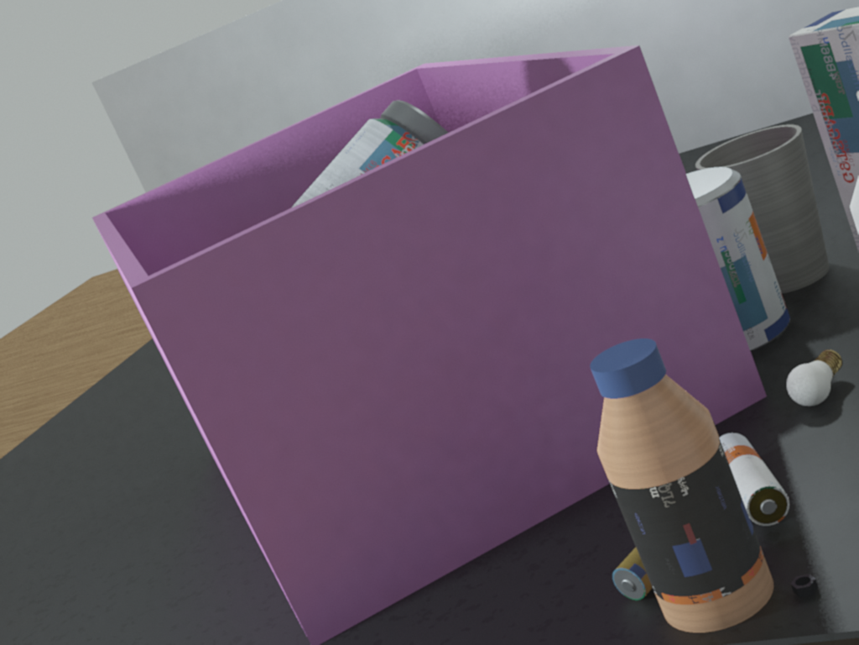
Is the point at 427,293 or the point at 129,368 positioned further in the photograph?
the point at 129,368

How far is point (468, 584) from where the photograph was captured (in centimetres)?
69.2

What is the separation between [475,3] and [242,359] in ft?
2.73

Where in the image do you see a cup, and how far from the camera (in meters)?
[778,200], 0.862 meters

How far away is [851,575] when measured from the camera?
561 mm

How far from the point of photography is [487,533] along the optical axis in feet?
2.35

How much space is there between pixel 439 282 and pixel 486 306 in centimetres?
3.0

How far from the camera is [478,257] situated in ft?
2.26

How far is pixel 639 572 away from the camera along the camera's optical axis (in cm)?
60.4

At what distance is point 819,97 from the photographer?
0.77 metres

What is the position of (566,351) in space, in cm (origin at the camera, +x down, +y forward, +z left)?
(1.6, 71.2, -7.6)

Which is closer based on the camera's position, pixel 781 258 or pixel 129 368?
pixel 781 258

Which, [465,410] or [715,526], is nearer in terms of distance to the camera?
[715,526]

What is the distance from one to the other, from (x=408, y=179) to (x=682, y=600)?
0.26m

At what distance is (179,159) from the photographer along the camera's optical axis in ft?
5.31

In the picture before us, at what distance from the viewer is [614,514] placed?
698 mm

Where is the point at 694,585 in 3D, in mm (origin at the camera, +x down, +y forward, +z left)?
(114, 557, -115)

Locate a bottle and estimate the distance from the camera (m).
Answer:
[677,493], 0.543 m
